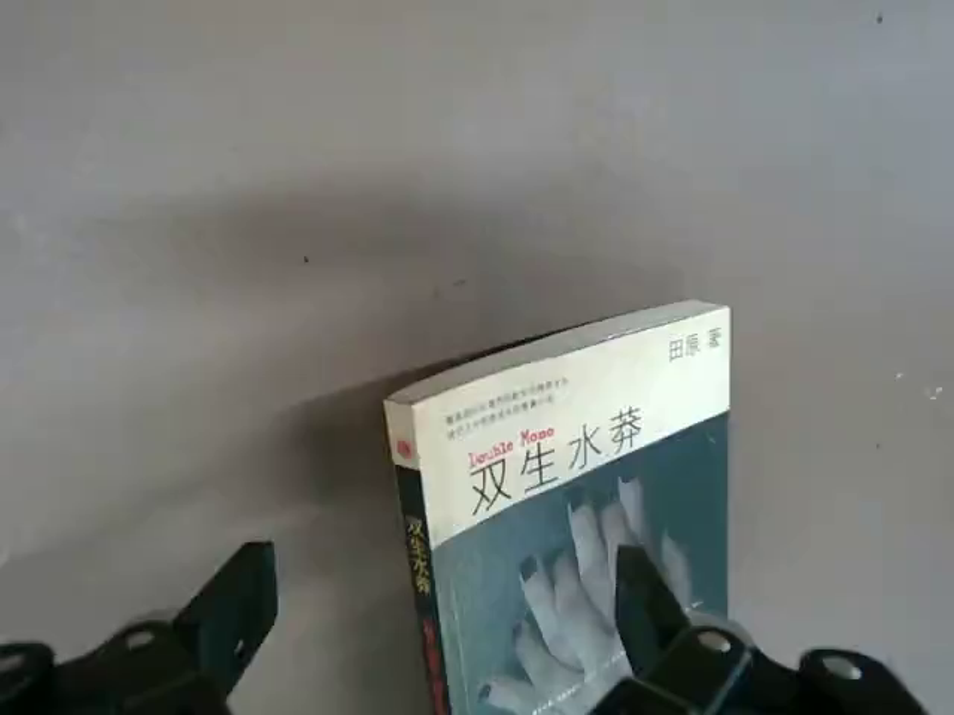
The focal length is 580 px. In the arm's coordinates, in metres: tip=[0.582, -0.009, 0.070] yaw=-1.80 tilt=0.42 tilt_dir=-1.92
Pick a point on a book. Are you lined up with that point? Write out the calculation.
Book: pixel (571, 446)
Where the gripper would land: (416, 510)
Gap right in the image ≈ 0.066 m
Gap up in the image ≈ 0.009 m
Image right, in the arm's axes = (cos(yaw), sin(yaw)) = (cos(-1.80), sin(-1.80)) = (-0.227, -0.974)
Image up, in the arm's axes = (-sin(yaw), cos(yaw)) = (0.974, -0.227)
Move = gap right · image right + gap up · image up = 0.066 · (-0.227, -0.974) + 0.009 · (0.974, -0.227) = (-0.006, -0.066) m
Goal = tip + move = (0.582, -0.009) + (-0.006, -0.066) = (0.576, -0.075) m
Distance to move = √((-0.006)² + (-0.066)²) = 0.066 m
Lined up (within 0.02 m)? 0.066 ≥ 0.02, so no
